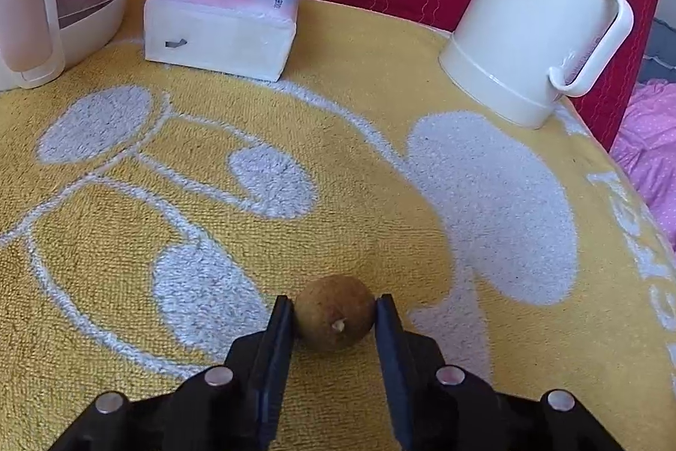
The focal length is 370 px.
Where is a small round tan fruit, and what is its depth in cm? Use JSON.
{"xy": [336, 307], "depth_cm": 11.3}
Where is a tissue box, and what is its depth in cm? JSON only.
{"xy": [242, 33], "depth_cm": 19.2}
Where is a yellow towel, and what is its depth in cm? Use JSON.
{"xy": [79, 236], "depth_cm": 11.7}
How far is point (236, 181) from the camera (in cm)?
15.4
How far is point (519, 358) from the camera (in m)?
0.146
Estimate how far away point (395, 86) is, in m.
0.261
